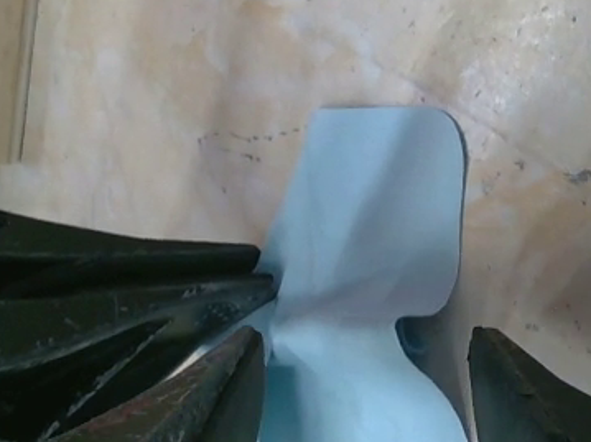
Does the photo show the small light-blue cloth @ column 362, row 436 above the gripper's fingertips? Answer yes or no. No
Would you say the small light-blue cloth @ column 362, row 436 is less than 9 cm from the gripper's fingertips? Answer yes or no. Yes
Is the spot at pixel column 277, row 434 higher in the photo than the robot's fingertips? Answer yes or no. No
